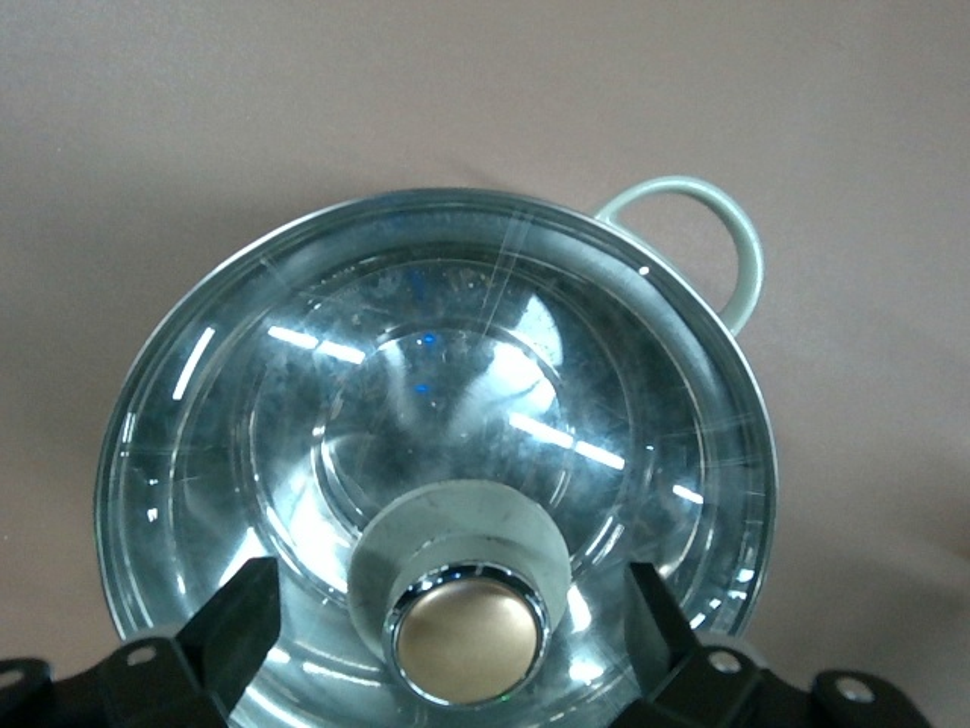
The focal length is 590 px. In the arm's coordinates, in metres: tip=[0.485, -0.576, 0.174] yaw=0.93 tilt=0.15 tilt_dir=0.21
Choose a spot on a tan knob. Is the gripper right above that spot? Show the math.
Tan knob: at (466, 637)
Where the gripper would land: (452, 592)
Offset right in the image ≈ 0.002 m
Offset up in the image ≈ -0.005 m
Image right, in the arm's axes = (cos(yaw), sin(yaw)) = (cos(0.93), sin(0.93)) = (0.598, 0.802)
Image up, in the arm's axes = (-sin(yaw), cos(yaw)) = (-0.802, 0.598)
Move = offset right × image right + offset up × image up = 0.002 × (0.598, 0.802) + (-0.005) × (-0.802, 0.598) = (0.005, -0.001) m
Goal = tip + move = (0.485, -0.576) + (0.005, -0.001) = (0.490, -0.577) m
Length of the move = √(0.005² + (-0.001)²) = 0.005 m
Lined up (within 0.02 m)? 0.005 < 0.02, so yes
